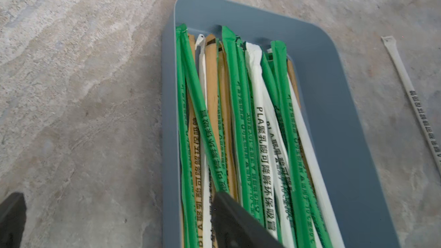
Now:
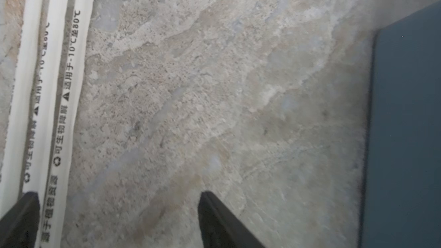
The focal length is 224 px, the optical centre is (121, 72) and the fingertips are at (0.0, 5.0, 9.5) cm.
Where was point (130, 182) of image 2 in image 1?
out of view
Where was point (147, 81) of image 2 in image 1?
out of view
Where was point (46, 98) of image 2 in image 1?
out of view
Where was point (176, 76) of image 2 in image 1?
[12, 90]
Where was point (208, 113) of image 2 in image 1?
[40, 111]
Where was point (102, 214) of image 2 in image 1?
out of view
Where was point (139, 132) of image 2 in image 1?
out of view
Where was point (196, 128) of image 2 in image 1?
[31, 123]
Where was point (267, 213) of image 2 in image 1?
[92, 169]
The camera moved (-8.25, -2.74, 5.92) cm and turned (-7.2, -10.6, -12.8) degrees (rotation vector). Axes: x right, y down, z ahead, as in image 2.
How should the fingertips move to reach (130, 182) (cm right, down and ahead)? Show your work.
Match in image 1: out of view, so can't triangulate
Estimated depth ~ 11.5 cm
Right of the camera ~ 0.5 cm
Down from the camera ~ 5.3 cm
Offset = (right, down, depth) - fingertips = (0.5, 5.3, 11.5) - (0.0, 5.0, 9.5) = (0.5, 0.3, 2.0) cm
Between the fingers? no
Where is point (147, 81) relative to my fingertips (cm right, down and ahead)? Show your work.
Match in image 1: out of view, so can't triangulate
Estimated depth ~ 12.7 cm
Right of the camera = (x - centre x) * depth / focal length = (147 - 121) * 12.7 / 224 = 1.5 cm
Down from the camera = (y - centre y) * depth / focal length = (81 - 72) * 12.7 / 224 = 0.5 cm
Offset = (right, down, depth) - fingertips = (1.5, 0.5, 12.7) - (0.0, 5.0, 9.5) = (1.5, -4.5, 3.2) cm
Between the fingers? no
